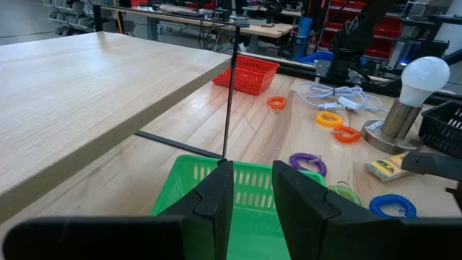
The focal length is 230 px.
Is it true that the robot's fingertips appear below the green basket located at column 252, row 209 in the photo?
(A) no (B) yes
A
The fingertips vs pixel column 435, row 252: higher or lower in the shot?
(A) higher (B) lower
A
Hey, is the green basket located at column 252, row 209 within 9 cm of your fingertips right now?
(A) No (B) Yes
A
